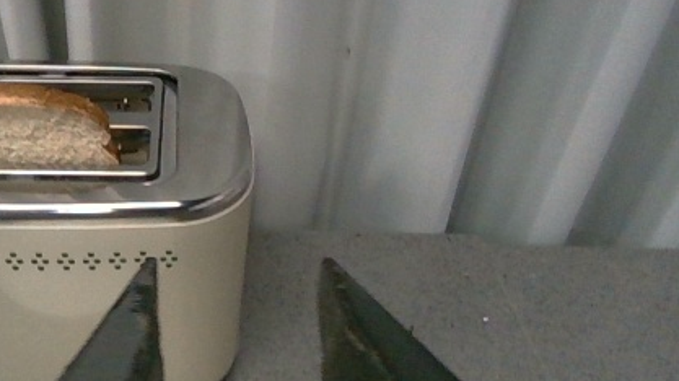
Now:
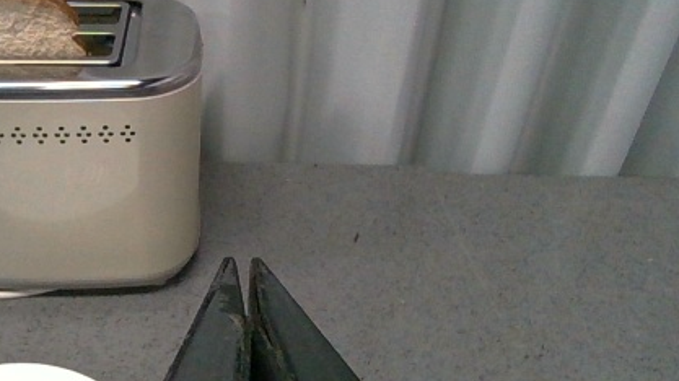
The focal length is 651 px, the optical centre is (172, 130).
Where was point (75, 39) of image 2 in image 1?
[106, 147]
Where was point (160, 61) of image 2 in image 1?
[206, 171]
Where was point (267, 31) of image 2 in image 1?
[309, 90]
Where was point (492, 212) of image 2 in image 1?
[558, 296]
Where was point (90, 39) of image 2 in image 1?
[120, 136]
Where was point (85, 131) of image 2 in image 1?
[119, 257]
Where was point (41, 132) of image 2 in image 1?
[67, 259]
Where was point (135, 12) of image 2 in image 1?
[171, 93]
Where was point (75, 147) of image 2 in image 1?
[107, 273]
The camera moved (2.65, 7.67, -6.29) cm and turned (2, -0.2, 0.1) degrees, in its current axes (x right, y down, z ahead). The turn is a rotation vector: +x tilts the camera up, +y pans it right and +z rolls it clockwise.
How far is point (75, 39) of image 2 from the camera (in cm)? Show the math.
Match in image 1: (106, 147)
Lens distortion: small
Corrected for the turn = (106, 147) rotated by (-2, 0.2, -0.1) degrees = (108, 170)
Shift in y = 170 - 39 = 131 px
Pixels from centre = 170 - 130 = 40 px
Depth = (focal length * move down - pixels from centre * move ahead) / shift = (651 * 7.67 - 40 * (-6.29)) / 131 = (4993.17 - (-251.6)) / 131 = 5244.77 / 131 = 40.0 cm
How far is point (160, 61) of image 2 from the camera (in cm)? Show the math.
Match in image 1: (206, 171)
Lens distortion: small
Corrected for the turn = (206, 171) rotated by (-2, 0.2, -0.1) degrees = (208, 194)
Shift in y = 194 - 61 = 133 px
Pixels from centre = 194 - 130 = 64 px
Depth = (focal length * move down - pixels from centre * move ahead) / shift = (651 * 7.67 - 64 * (-6.29)) / 133 = (4993.17 - (-402.56)) / 133 = 5395.73 / 133 = 40.6 cm
